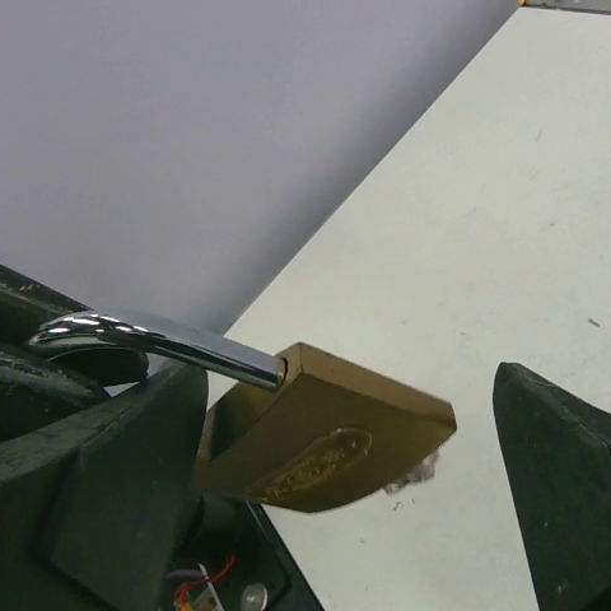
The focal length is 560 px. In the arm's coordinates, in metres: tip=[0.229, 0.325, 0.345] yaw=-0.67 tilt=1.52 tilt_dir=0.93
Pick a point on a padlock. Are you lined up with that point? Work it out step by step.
Padlock: pixel (321, 432)
Spot straight below the gripper: (607, 578)
Error right in the picture ≈ -0.002 m
Error up in the picture ≈ -0.020 m (as if seen from straight overhead; perspective puts the point's pixel above the landing spot)
Picture right, in the arm's axes = (cos(yaw), sin(yaw)) = (cos(-0.67), sin(-0.67)) = (0.784, -0.621)
Picture up, in the arm's axes = (-sin(yaw), cos(yaw)) = (0.621, 0.784)
Move = error right · picture right + error up · picture up = -0.002 · (0.784, -0.621) + (-0.020) · (0.621, 0.784) = (-0.014, -0.014) m
New position = tip + move = (0.229, 0.325) + (-0.014, -0.014) = (0.215, 0.311) m
Distance to move = √((-0.014)² + (-0.014)²) = 0.01980 m
Lined up (within 0.02 m)? 0.01980 < 0.02, so yes
